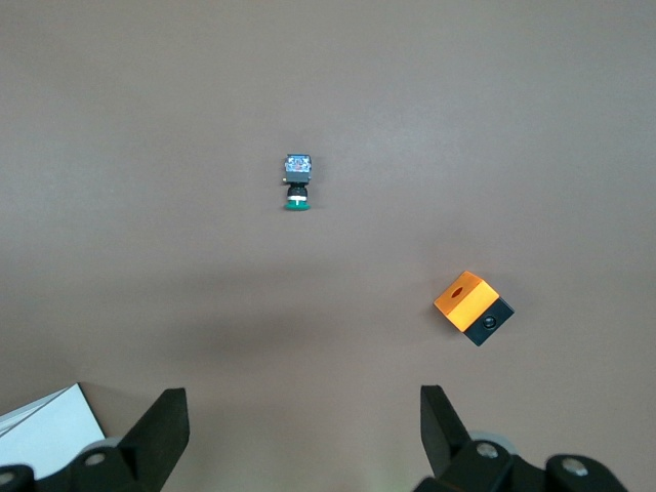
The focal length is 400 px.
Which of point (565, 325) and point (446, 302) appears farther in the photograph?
point (565, 325)

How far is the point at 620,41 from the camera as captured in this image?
0.557 meters

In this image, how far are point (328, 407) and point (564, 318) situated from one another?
39.7 cm

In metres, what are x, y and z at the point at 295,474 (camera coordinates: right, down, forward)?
(-0.058, 0.378, 0.658)

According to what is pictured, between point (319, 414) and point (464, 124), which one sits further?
point (319, 414)

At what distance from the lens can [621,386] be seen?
62.6cm

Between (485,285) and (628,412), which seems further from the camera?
(628,412)

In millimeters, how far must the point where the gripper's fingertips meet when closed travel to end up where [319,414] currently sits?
524

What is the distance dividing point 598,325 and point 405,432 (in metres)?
0.347

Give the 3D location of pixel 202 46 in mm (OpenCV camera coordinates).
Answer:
(-185, -291, 569)

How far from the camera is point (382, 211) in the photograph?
59.7 cm

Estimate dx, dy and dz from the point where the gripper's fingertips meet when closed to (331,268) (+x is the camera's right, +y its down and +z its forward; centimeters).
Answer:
(1.2, -2.8, 44.6)

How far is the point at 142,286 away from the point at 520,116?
0.625m

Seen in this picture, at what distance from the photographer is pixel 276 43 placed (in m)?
0.567

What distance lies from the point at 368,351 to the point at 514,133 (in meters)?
0.394

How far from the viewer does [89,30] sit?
569 mm

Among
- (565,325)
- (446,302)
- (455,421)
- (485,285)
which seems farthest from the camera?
(565,325)

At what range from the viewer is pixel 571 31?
0.556 m

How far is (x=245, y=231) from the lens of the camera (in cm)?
60.5

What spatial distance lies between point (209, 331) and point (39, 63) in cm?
47.0

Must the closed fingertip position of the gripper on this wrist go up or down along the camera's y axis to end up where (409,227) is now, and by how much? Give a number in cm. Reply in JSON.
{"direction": "up", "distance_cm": 9.1}

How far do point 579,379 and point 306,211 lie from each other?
1.666 feet

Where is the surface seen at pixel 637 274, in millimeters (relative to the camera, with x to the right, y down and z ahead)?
(469, 41, 602)

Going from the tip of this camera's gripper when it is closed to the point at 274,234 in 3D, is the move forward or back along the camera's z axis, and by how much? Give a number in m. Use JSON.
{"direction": "forward", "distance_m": 0.441}

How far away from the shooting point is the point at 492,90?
57.0cm

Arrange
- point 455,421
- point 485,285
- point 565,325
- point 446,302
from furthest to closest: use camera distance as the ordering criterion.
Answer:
point 565,325, point 446,302, point 485,285, point 455,421

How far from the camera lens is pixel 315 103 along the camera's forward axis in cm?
57.8
